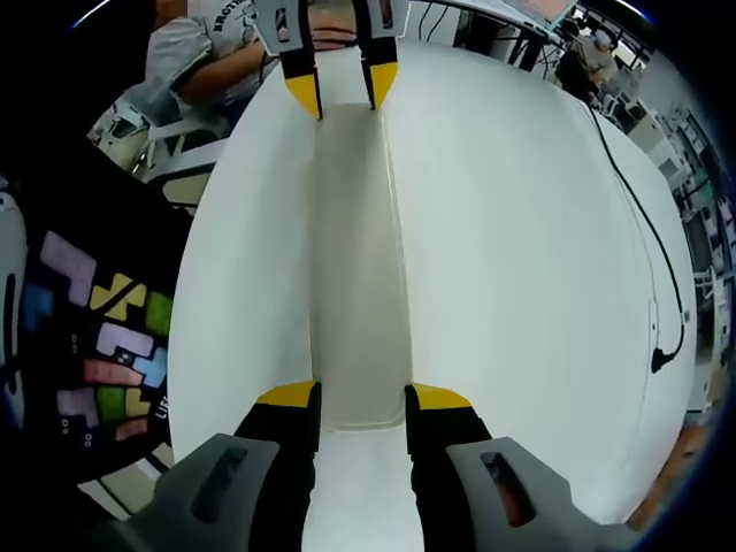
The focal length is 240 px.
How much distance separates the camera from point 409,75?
0.228 metres

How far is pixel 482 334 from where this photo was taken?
0.499 feet

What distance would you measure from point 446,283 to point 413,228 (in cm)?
4.6

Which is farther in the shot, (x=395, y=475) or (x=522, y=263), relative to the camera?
(x=522, y=263)

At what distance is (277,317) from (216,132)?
461 millimetres

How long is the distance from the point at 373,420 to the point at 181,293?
17.4 cm

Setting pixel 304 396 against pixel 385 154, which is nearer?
pixel 304 396

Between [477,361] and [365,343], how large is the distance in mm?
85

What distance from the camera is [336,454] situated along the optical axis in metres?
0.131

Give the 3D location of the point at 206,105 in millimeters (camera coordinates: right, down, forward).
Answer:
(-360, -385, 357)

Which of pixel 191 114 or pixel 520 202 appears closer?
pixel 520 202

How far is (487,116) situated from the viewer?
209 millimetres

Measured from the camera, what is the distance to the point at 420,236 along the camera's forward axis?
0.170 meters

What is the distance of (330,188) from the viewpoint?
0.496 ft

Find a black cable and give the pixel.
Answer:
[656, 232]

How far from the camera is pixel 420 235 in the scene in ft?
0.558

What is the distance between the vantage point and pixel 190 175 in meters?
0.305

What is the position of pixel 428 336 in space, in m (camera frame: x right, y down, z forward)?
(0.041, 0.040, 0.152)
